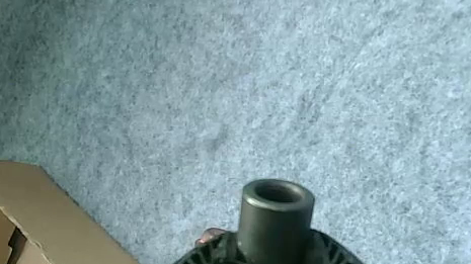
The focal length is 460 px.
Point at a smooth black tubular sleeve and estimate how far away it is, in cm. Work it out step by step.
Pixel: (273, 236)
Edges: (238, 249), (302, 258)
Apparent span = sqrt((302 - 238)**2 + (258 - 249)**2) = 65 px
True span ~ 1.7 cm
Depth = focal length * true span / apparent span = 460 * 1.7 / 65 = 12.0 cm
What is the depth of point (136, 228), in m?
0.263
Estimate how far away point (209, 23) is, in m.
0.254
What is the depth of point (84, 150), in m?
0.294
